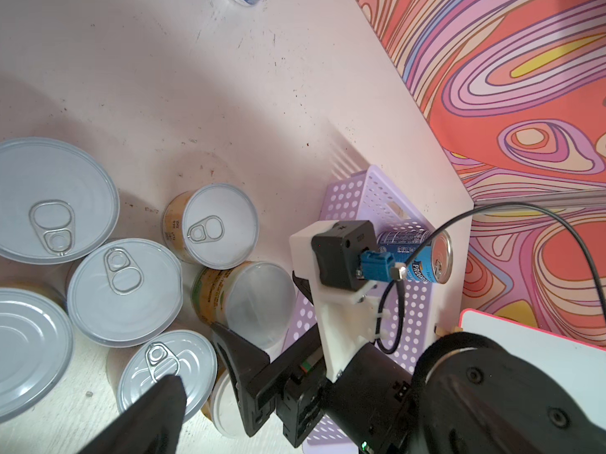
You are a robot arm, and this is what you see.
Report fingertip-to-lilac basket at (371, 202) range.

About 0.398 m.

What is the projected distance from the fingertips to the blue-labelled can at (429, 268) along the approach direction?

0.312 m from the fingertips.

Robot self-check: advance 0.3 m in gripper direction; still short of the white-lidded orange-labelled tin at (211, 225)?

No

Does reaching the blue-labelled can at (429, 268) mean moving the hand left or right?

Right, I think.

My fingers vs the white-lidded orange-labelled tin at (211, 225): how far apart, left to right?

From here, 0.086 m left.

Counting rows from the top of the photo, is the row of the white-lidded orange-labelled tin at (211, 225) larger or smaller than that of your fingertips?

The row number is smaller for the white-lidded orange-labelled tin at (211, 225).

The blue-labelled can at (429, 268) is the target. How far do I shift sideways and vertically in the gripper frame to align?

Go 0.196 m right and 0.159 m down.

